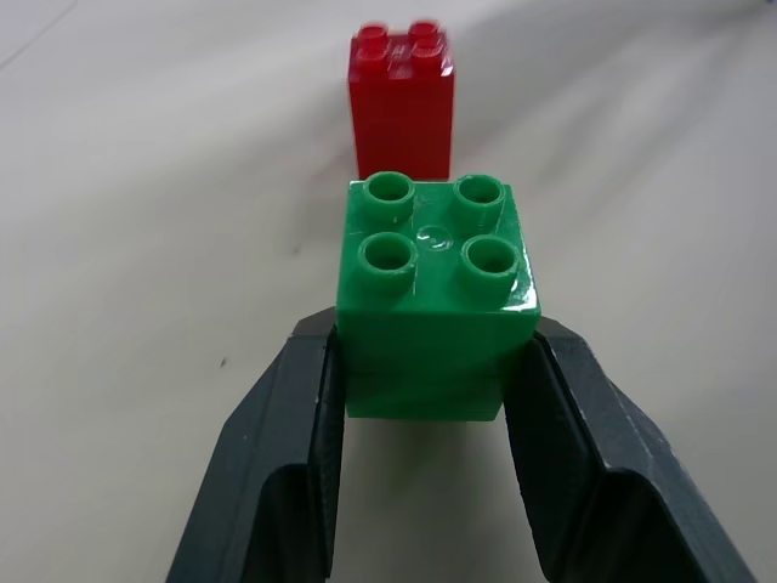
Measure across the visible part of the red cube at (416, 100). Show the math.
True size ≈ 3.1 cm
Endpoints: (350, 100), (452, 100)
Size in the image = 452 − 350 = 102 px
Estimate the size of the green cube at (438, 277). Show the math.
True size ≈ 4.7 cm
Endpoints: (435, 418), (441, 183)
Size in the image = √((441 − 435)² + (418 − 183)²) = 235 px
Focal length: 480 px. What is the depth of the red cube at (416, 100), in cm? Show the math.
Depth = focal length × true size ÷ size in the image = 480 × 3.1 ÷ 102 = 14.6 cm
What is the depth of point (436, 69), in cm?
14.1
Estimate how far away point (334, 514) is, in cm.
7.1
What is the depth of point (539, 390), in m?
0.075
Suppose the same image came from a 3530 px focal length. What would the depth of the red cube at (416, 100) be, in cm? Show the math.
Depth = focal length × true size ÷ size in the image = 3530 × 3.1 ÷ 102 = 107.3 cm
